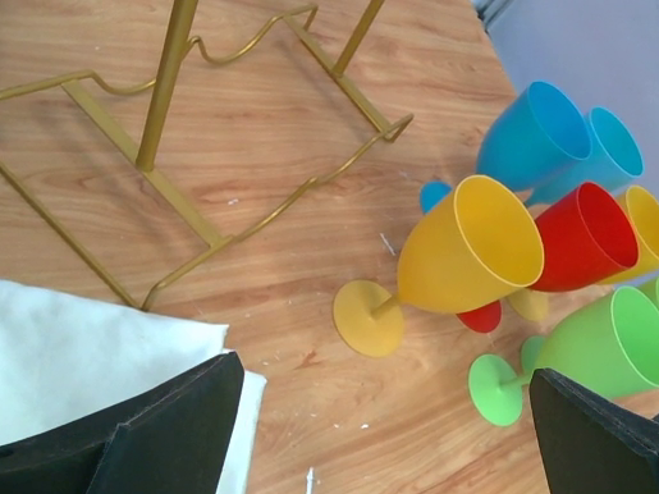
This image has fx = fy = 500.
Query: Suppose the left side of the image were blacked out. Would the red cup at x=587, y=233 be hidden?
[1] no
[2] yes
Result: [1]
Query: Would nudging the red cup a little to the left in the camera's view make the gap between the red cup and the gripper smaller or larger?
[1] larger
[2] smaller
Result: [2]
